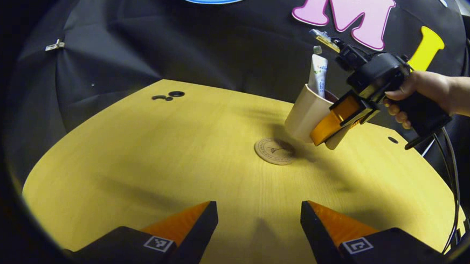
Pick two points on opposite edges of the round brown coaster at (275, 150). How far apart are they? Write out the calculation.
Physical size ≈ 8.5 cm
Opposite edges: (255, 145), (294, 156)
Size in pixels = √((294 - 255)² + (156 - 145)²) = 41 px
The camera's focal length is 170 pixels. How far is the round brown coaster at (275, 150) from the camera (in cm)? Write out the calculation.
Depth = focal length · physical size / size in pixels = 170 · 8.5 / 41 = 35.2 cm
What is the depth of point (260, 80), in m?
0.59
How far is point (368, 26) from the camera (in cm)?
40.9
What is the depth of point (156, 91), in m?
0.48
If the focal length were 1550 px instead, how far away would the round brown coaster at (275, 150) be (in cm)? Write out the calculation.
Depth = focal length · physical size / size in pixels = 1550 · 8.5 / 41 = 321.3 cm
